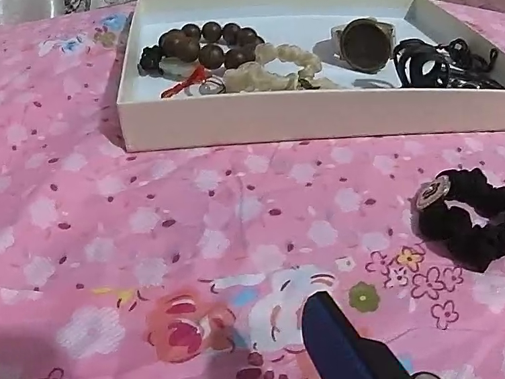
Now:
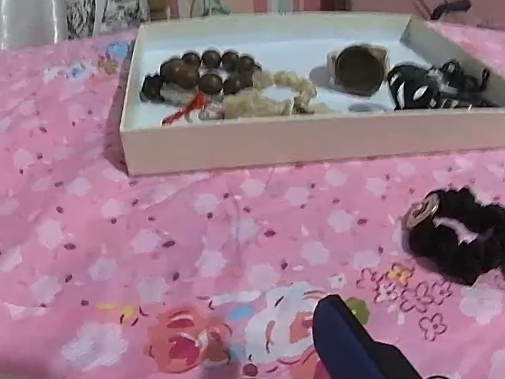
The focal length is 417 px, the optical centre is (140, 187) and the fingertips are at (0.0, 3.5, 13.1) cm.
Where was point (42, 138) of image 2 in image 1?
[37, 113]
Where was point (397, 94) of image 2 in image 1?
[404, 70]
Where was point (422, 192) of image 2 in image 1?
[432, 172]
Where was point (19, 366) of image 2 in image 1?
[11, 354]
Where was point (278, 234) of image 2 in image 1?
[283, 214]
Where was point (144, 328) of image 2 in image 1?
[142, 314]
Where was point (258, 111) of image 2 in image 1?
[261, 85]
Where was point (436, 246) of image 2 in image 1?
[448, 229]
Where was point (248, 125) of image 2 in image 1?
[251, 100]
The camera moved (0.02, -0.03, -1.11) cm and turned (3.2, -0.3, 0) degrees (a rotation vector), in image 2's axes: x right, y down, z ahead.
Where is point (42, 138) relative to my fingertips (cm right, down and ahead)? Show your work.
In image 1: (37, 113)
Lens distortion: small
Corrected for the turn = (37, 113) rotated by (-3.2, 0.3, 0) degrees = (40, 137)
Parallax in x = 40 - 42 = -2 px, too small to triangulate
Estimated depth ≈ 30.1 cm
Right of the camera ≈ -7.3 cm
Down from the camera ≈ -3.6 cm
From the fingertips = (right, down, depth) - fingertips = (-7.3, -3.6, 30.1) - (0.0, 3.5, 13.1) = (-7.3, -7.1, 17.0) cm
Between the fingers? no
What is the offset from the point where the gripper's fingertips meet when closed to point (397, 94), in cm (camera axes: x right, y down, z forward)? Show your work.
In image 1: (404, 70)
Lens distortion: too large to triangulate
Estimated depth ≈ 24.7 cm
Right of the camera ≈ 18.1 cm
Down from the camera ≈ -6.6 cm
From the fingertips = (right, down, depth) - fingertips = (18.1, -6.6, 24.7) - (0.0, 3.5, 13.1) = (18.1, -10.1, 11.6) cm
Between the fingers? no
